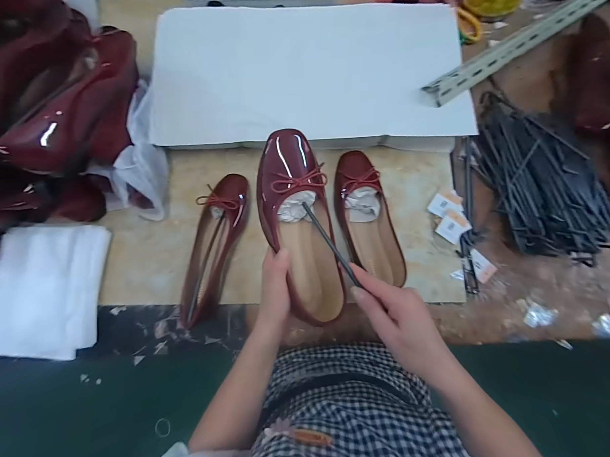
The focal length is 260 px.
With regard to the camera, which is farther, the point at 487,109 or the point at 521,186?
the point at 487,109

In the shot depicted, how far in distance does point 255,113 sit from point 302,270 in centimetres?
30.6

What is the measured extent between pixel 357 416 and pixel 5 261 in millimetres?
610

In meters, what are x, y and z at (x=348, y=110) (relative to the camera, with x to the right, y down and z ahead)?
(0.081, -0.221, 0.485)

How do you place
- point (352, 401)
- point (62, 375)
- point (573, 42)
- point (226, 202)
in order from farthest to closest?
point (62, 375) → point (573, 42) → point (226, 202) → point (352, 401)

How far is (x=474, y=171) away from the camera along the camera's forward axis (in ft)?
1.658

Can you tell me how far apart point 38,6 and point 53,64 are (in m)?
0.064

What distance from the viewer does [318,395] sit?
0.384 metres

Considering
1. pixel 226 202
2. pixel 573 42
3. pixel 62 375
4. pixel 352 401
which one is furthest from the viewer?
pixel 62 375

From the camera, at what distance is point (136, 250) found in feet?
1.526

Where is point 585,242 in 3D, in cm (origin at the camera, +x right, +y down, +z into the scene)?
(45.1, 2.3, 41.6)

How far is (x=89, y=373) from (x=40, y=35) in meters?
1.376

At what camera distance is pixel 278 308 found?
31.7cm

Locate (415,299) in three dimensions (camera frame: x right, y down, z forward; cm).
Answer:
(11.7, 7.5, 27.5)

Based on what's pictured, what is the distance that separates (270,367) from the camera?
355mm

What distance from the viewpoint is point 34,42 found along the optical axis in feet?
1.096

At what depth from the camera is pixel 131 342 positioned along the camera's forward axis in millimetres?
458

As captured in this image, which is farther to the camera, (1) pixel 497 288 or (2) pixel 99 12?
(2) pixel 99 12

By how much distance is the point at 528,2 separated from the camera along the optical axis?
1.885 ft

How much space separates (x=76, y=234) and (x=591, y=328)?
90.7cm

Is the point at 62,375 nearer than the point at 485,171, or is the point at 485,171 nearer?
the point at 485,171

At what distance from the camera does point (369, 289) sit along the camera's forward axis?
0.958ft

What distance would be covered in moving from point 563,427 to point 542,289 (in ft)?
5.284
